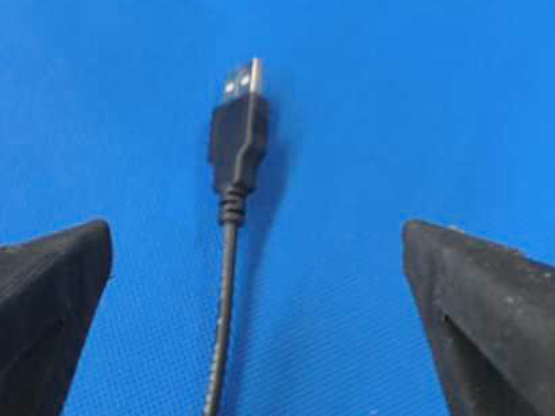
Measured in 3D, the distance from the surface at column 204, row 341 to the surface at column 374, row 335 is 4.2 cm.
From the viewpoint of this photo, the plug at pixel column 239, row 122 is 23.1 cm away.
The actual distance between the surface at column 215, row 53 and the plug at pixel column 239, row 122 is close to 3.4 cm.
